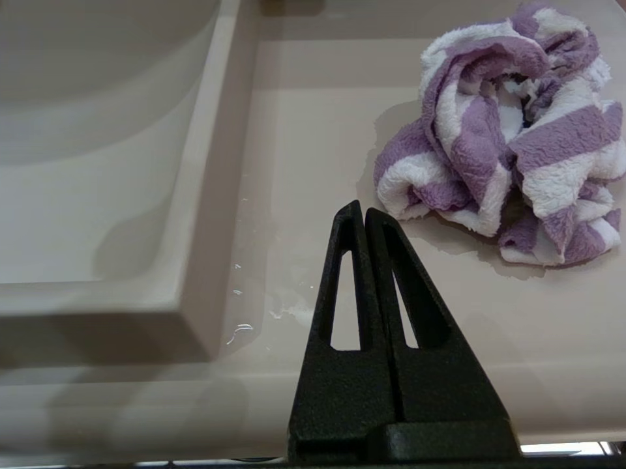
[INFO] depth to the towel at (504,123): 246 mm
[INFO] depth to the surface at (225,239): 252 mm
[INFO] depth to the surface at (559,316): 216 mm
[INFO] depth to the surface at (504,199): 225 mm
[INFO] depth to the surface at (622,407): 190 mm
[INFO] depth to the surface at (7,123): 430 mm
